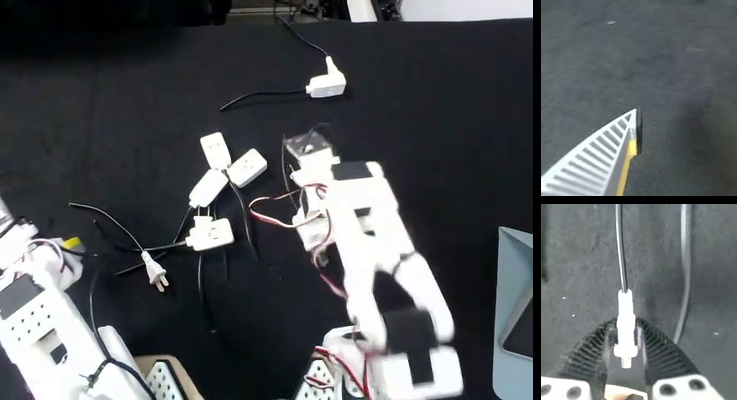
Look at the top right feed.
Comparing pixel x=628, y=131 with pixel x=690, y=44, the nearer to the camera is pixel x=628, y=131.
The estimated depth of pixel x=715, y=43 from the camera is seventeen centimetres.
Relative to the camera, pixel x=627, y=0 sits at a depth of seventeen centimetres.
The estimated depth of pixel x=547, y=68 from the camera is seventeen centimetres.
